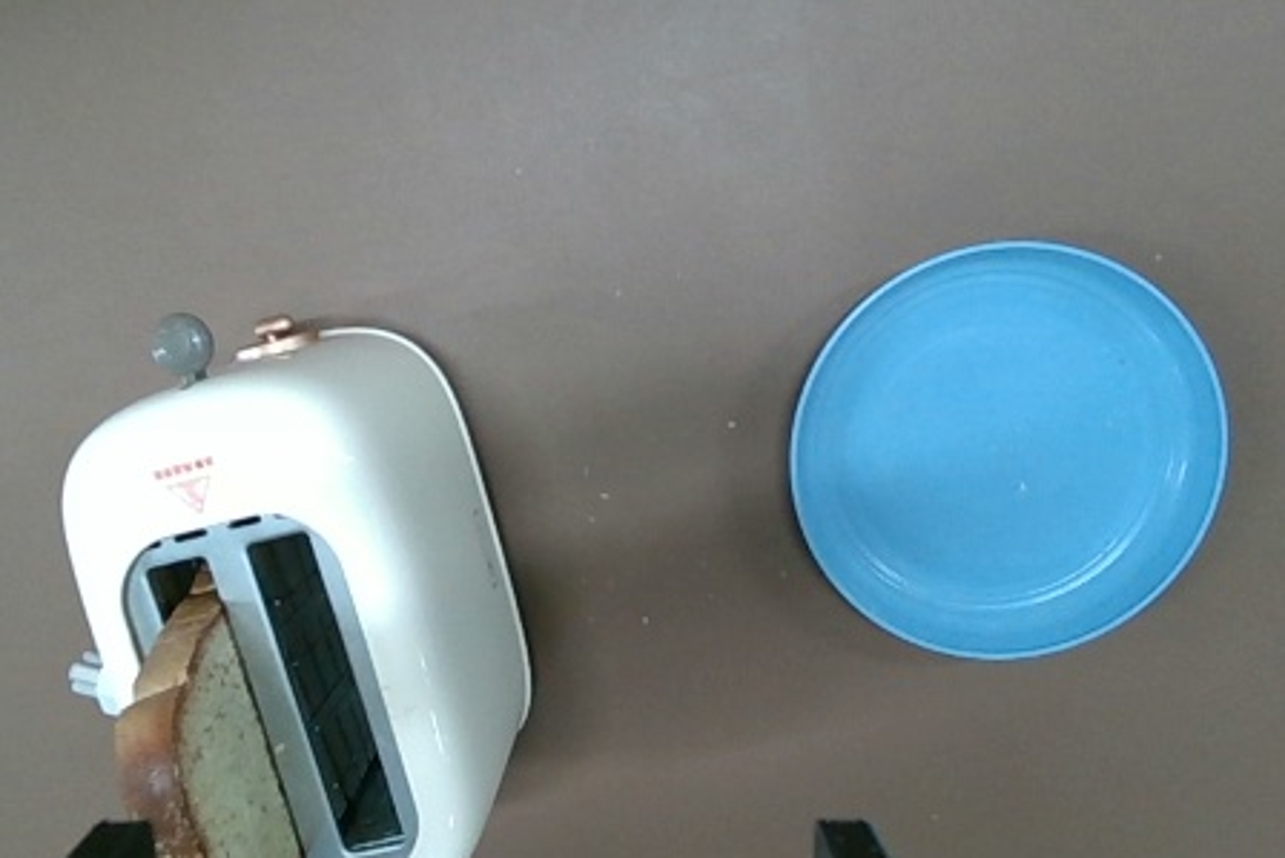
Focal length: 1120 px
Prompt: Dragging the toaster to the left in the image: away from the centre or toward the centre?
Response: Away from the centre

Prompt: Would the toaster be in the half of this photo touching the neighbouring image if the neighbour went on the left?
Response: Yes

